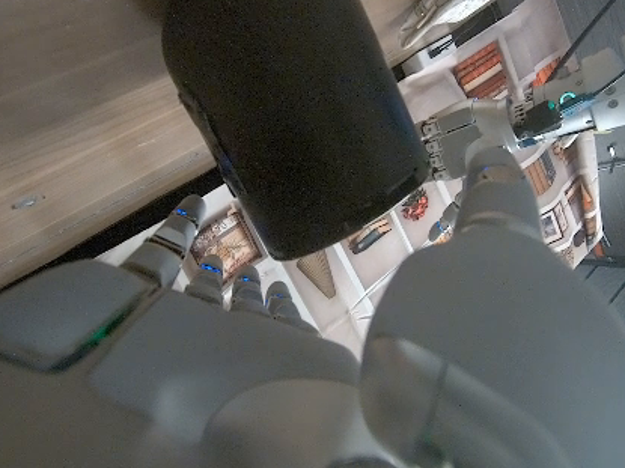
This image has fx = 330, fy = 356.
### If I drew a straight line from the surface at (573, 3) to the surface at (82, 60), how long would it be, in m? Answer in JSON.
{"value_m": 1.991}

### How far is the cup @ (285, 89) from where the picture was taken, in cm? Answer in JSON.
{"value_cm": 12.7}

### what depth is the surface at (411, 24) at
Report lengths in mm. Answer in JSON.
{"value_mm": 404}

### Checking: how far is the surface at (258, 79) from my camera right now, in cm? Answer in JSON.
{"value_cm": 12.7}

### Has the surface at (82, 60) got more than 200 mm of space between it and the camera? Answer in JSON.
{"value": false}

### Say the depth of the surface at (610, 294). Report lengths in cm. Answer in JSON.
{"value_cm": 186.8}

